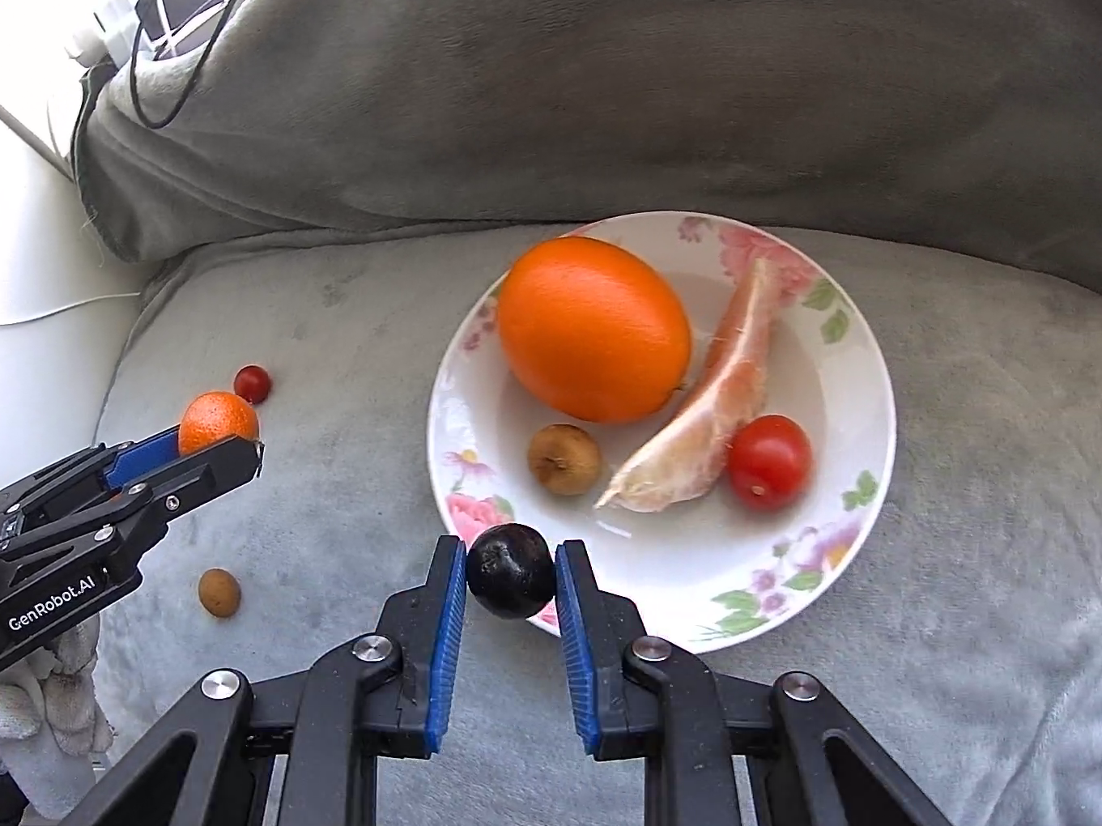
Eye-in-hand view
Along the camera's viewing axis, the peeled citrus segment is 0.154 metres out.
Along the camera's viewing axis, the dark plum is 0.114 metres out.
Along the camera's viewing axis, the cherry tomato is 0.147 metres out.
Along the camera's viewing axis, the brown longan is 0.178 metres out.
